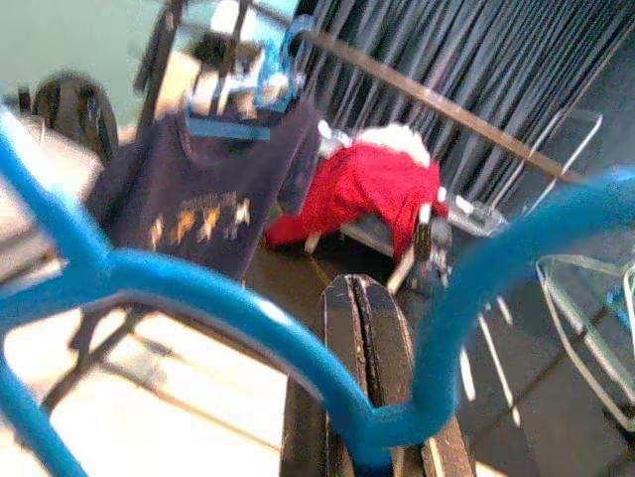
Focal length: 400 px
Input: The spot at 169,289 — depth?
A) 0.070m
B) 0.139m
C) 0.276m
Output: A)
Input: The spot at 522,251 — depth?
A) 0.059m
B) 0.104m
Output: A)
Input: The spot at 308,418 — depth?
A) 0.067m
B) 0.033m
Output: A)
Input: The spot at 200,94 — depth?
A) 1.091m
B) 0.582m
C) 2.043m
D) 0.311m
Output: B)
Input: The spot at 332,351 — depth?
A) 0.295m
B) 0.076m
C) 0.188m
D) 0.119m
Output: B)
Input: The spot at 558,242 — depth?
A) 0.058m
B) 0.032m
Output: A)
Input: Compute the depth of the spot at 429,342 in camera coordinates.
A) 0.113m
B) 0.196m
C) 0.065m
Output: C)
